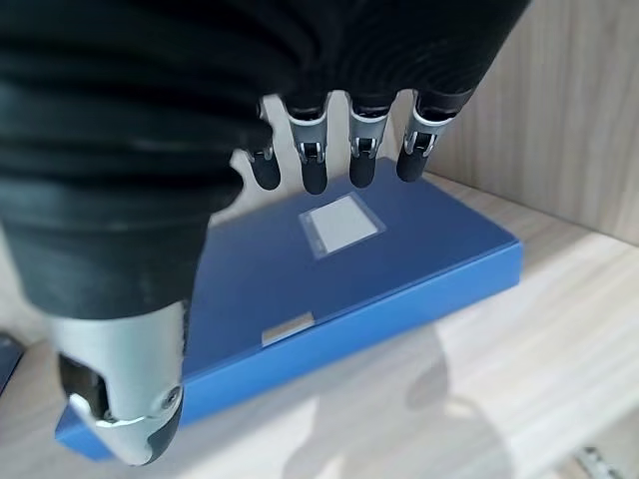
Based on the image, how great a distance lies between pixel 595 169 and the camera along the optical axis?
195mm

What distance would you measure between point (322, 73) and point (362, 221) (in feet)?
0.70

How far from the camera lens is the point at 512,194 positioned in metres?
0.26

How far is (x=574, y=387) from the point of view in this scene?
0.545 feet

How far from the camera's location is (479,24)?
6.1cm

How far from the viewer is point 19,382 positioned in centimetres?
32.2

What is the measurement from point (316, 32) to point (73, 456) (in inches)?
12.37

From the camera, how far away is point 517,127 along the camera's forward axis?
231 millimetres

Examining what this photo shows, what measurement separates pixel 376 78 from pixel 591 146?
0.20 m

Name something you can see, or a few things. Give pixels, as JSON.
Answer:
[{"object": "blue folder", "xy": [360, 269]}]

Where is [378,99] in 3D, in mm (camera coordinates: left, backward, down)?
(-28, -117, -58)

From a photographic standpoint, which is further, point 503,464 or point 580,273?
point 580,273

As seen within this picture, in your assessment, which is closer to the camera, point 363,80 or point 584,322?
point 363,80

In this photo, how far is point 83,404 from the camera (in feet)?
0.22

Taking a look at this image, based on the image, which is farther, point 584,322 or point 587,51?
point 584,322

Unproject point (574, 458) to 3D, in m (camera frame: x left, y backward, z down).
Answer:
(-0.126, -0.144, 0.095)

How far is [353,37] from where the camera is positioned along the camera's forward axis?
2.41 inches

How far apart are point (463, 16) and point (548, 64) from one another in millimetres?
193
